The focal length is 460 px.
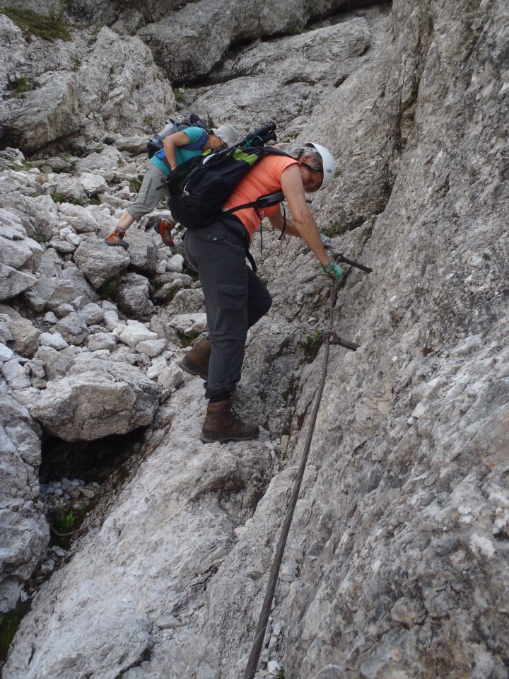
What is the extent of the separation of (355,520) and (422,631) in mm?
897

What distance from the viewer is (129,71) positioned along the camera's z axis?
52.7 ft

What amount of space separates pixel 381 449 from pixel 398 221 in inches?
123

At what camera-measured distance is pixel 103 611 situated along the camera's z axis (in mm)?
3580

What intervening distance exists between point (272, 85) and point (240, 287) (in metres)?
14.5

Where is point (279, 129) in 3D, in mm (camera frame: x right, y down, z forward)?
(813, -6788, 14766)

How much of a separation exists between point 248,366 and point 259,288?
108cm

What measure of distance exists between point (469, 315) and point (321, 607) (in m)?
1.95

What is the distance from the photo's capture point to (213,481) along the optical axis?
4.46 m

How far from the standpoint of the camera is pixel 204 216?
15.7ft

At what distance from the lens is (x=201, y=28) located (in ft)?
57.2

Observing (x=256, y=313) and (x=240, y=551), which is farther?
(x=256, y=313)

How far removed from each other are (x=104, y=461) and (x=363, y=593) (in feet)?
13.4

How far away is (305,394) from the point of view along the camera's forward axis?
522cm

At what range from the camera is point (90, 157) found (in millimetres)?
13125

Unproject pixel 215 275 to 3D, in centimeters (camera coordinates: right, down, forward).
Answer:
(-41, -68, 488)

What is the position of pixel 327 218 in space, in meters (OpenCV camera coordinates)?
(1.10, -1.82, 6.84)

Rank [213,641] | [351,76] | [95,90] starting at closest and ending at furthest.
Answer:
[213,641]
[351,76]
[95,90]

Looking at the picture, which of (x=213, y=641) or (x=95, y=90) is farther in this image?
(x=95, y=90)

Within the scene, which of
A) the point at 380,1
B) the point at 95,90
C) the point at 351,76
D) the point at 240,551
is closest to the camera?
the point at 240,551

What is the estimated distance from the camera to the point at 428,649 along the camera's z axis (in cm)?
167

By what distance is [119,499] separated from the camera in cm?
482

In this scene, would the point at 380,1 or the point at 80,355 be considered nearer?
the point at 80,355
